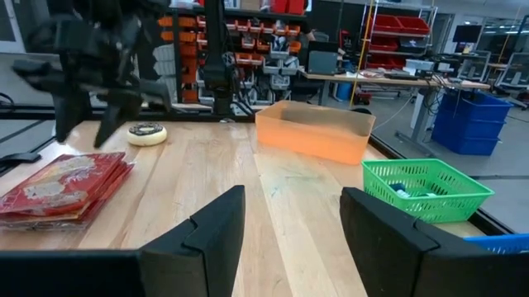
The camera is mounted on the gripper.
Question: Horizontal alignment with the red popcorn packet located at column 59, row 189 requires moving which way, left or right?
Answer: left

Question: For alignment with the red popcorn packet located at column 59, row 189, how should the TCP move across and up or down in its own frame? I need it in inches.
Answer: 10.9 in left / 4.4 in down

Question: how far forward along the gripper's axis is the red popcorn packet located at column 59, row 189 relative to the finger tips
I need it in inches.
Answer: 8.1 in

